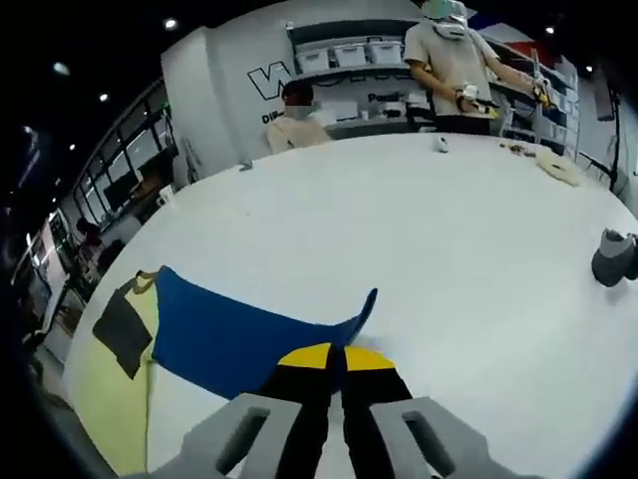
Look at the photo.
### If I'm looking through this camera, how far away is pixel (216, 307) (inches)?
10.1 inches

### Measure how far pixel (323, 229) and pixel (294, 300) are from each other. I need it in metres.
0.144 metres

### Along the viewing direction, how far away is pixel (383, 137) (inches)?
32.7 inches

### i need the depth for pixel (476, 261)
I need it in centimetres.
22.7 centimetres

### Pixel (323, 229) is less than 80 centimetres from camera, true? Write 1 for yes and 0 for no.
1

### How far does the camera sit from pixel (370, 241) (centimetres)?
30.1 centimetres

